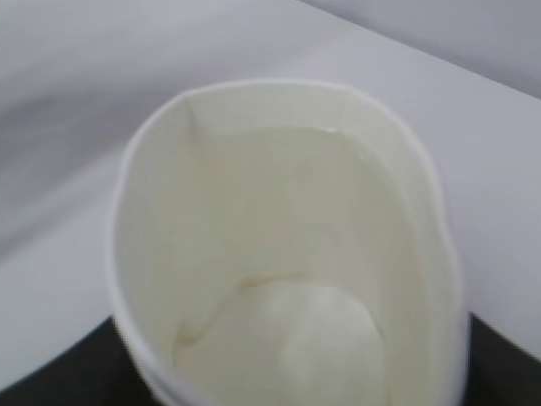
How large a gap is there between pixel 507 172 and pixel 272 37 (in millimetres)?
207

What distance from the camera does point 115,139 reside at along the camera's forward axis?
319 mm

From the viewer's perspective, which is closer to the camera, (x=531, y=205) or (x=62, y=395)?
(x=62, y=395)

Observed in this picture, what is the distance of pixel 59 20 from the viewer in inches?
17.25

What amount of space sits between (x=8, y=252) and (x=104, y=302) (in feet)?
0.225

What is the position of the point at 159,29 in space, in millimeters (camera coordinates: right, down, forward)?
(-92, -144, 409)

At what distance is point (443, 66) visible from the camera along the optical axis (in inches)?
13.03

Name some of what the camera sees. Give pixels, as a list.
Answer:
- cup (280, 268)

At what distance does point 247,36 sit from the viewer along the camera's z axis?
0.386 m

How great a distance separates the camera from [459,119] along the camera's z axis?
295 mm

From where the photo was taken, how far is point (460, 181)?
262mm

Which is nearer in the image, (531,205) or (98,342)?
(98,342)

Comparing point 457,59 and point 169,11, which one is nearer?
point 457,59

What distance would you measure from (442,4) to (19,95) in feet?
1.006

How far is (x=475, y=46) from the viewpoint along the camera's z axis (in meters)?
0.328

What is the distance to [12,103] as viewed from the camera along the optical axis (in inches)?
14.15

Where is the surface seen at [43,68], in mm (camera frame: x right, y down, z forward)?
(-175, -104, 386)

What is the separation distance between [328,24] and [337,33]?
0.015 metres
